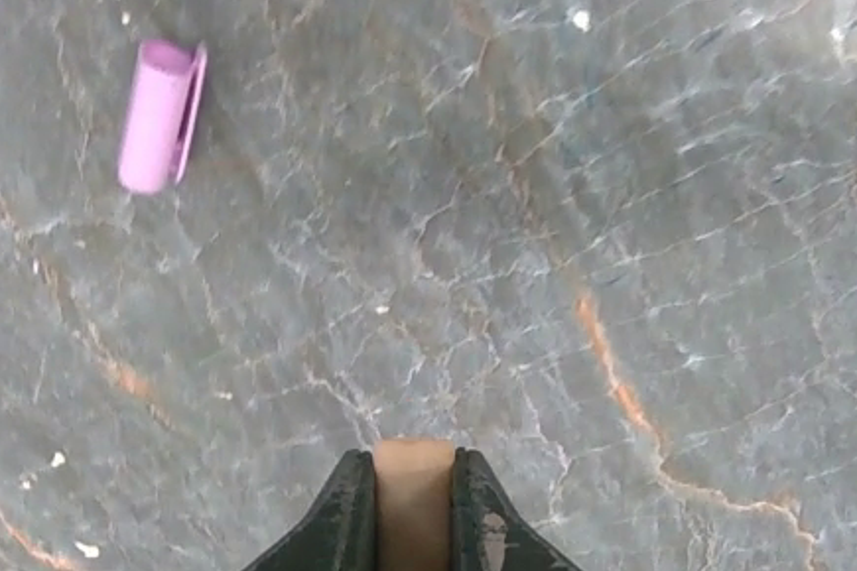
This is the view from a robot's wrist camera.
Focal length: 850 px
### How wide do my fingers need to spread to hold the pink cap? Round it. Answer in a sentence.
The pink cap is approximately 2 cm in width.

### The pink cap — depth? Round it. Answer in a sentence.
The range from the camera to the pink cap is 24 cm.

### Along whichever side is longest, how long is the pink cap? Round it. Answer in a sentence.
From one end to the other, the pink cap is roughly 4 cm.

